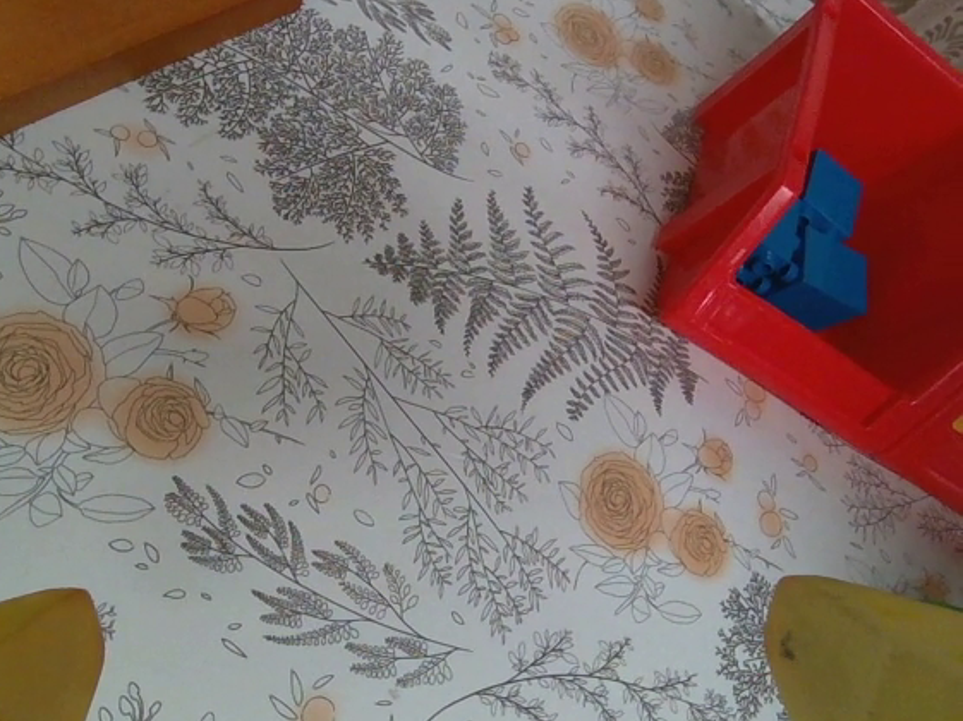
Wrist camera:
Going by the picture from the wrist, should the gripper shift up or shift down to point at the board at pixel (54,28)?

up

What lateral offset separates the board at pixel (54,28) from the gripper's fingertips?

12.4 centimeters to the left

If the gripper moves 35 centimeters in the direction it points, is it still short of the board at pixel (54,28), or not? True or false?

false

